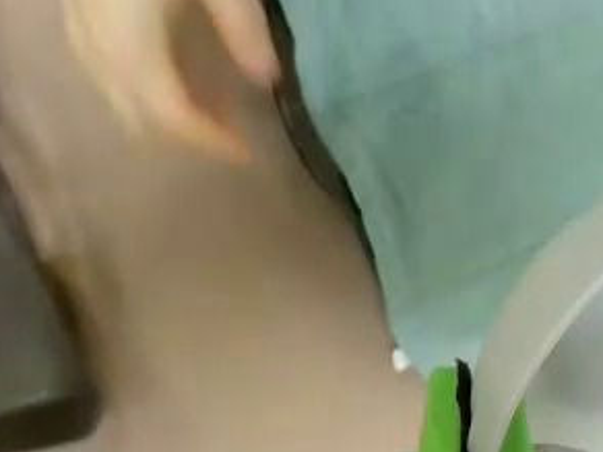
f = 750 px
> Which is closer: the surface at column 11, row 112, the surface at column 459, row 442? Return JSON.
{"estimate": "surface at column 459, row 442"}
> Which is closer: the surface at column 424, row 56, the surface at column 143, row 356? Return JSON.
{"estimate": "surface at column 424, row 56"}
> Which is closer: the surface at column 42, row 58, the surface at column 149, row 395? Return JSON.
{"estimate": "surface at column 42, row 58"}
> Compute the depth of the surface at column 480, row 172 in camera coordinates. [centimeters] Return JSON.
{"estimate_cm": 38.9}
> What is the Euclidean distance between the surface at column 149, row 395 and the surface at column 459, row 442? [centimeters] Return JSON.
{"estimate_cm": 34.4}
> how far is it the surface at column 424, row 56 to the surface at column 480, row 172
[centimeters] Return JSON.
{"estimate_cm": 7.0}
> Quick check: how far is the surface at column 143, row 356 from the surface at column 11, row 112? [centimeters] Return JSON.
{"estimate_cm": 15.6}
